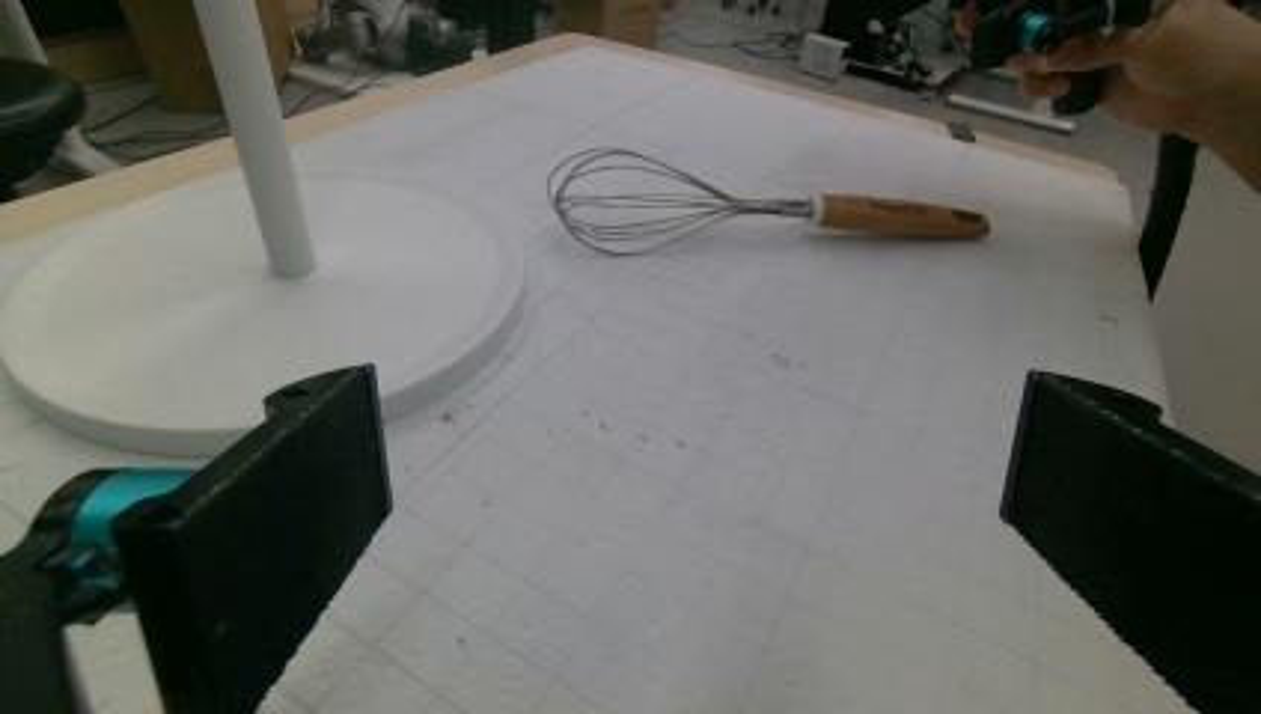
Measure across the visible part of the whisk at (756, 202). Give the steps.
True span ≈ 22.8 cm
Edge pixels: (551, 202), (926, 202)
Apparent span = 926 - 551 = 375 px
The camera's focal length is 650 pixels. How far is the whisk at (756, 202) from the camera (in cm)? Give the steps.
Distance = focal length · true span / apparent span = 650 · 22.8 / 375 = 39.5 cm
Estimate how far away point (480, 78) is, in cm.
55.8
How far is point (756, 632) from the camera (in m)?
0.191
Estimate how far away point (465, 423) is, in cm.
24.4
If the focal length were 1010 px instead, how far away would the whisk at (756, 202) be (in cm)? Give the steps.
Distance = focal length · true span / apparent span = 1010 · 22.8 / 375 = 61.4 cm
